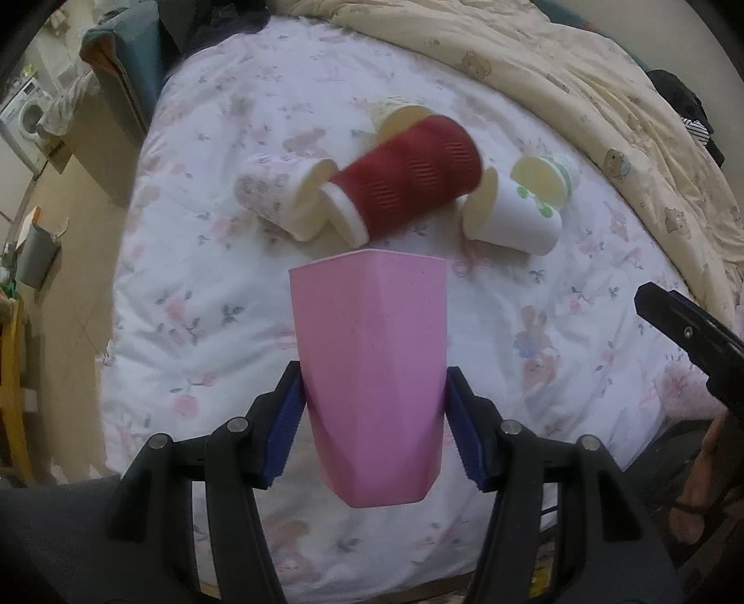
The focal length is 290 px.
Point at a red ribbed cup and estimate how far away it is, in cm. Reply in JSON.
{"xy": [430, 164], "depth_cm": 20.2}
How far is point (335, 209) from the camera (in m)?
0.20
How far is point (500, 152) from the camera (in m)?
0.32
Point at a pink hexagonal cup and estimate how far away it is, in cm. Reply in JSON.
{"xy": [370, 311], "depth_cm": 8.8}
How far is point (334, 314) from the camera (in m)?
0.09
